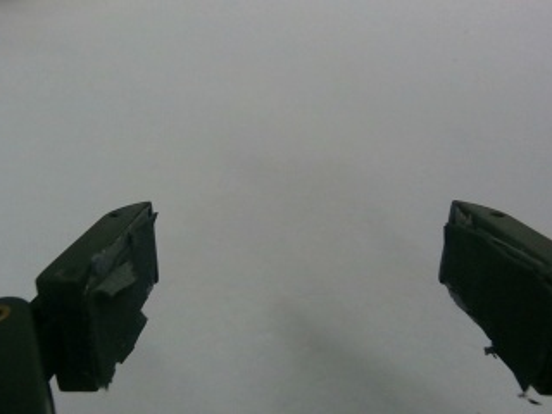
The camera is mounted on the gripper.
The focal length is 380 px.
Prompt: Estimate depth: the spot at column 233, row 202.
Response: Roughly 179 millimeters

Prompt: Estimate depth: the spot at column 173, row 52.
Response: Roughly 250 millimeters

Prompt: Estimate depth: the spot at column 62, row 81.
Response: Roughly 230 millimeters

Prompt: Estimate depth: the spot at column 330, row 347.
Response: Roughly 142 millimeters

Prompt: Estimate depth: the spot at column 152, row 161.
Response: Roughly 193 millimeters

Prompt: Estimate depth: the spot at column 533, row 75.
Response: Roughly 245 millimeters

